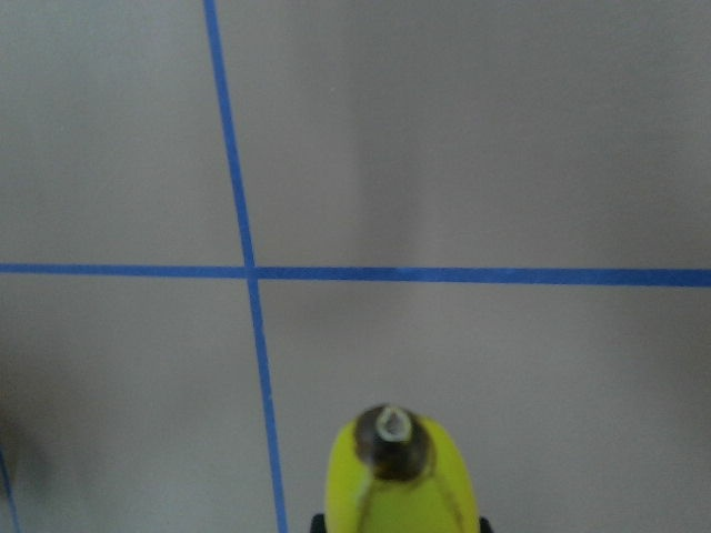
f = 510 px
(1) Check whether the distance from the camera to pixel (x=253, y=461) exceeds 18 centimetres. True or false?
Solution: true
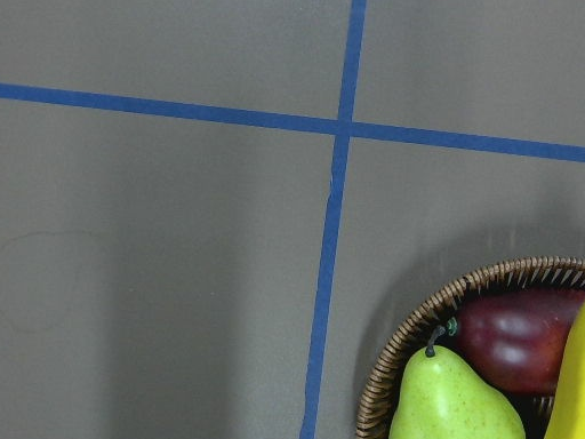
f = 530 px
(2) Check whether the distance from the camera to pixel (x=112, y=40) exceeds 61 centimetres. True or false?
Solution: false
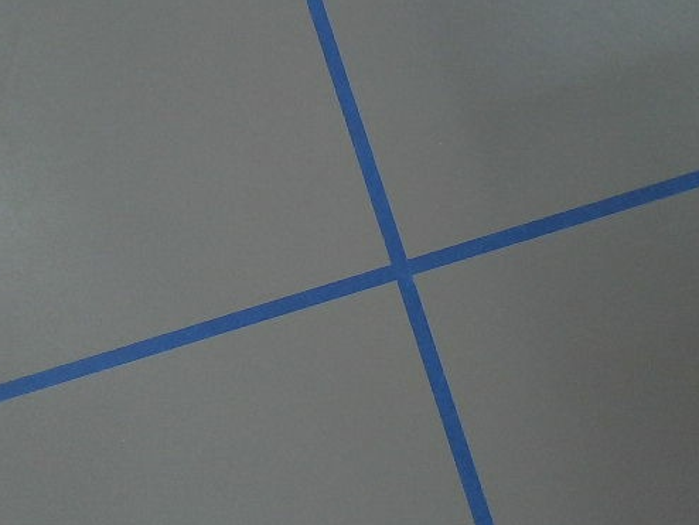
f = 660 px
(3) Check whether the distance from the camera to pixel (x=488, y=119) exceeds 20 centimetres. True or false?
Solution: true
